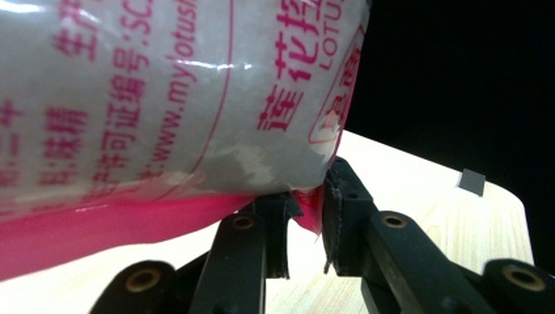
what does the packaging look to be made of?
Thin, shiny plastic
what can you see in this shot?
A printed plastic packet, black gripper fingers, a pale tabletop and a small dark patch near the table's edge.
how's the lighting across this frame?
The lighting is uneven, with a bright tabletop and a nearly black background.
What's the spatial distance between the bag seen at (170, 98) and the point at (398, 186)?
Best guess: 0.244 m.
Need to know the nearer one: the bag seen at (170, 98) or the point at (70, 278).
The nearer one is the bag seen at (170, 98).
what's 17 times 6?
102
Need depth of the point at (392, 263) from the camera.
Around 0.059 m.
